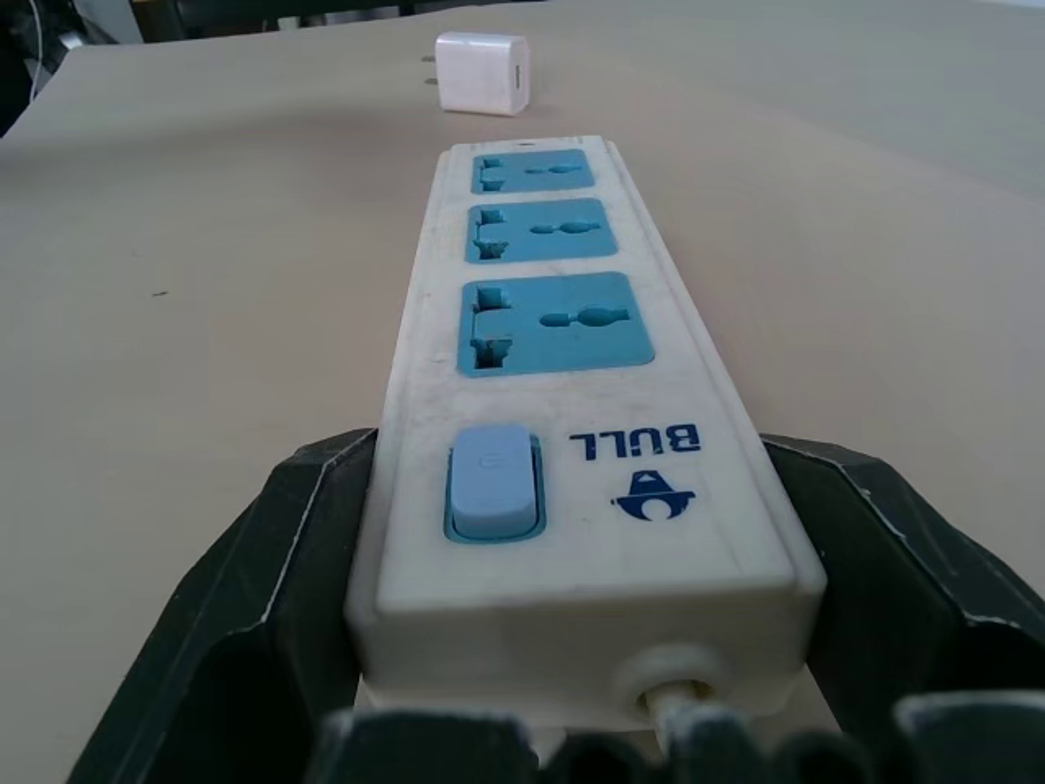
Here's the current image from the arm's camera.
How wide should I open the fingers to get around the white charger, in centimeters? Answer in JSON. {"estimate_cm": 5.1}
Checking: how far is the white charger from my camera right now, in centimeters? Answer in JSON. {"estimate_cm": 33.9}
